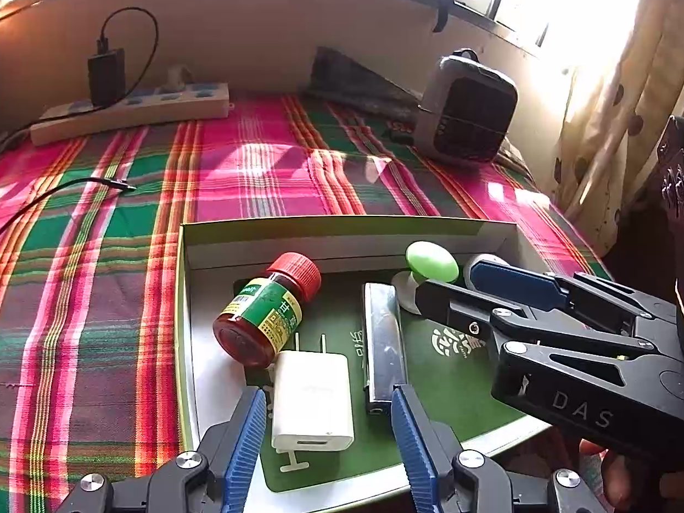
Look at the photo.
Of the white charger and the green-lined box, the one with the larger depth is the green-lined box.
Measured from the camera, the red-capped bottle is 14.4 centimeters away.
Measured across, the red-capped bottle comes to 3.2 centimeters.
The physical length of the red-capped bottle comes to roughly 6.2 centimeters.
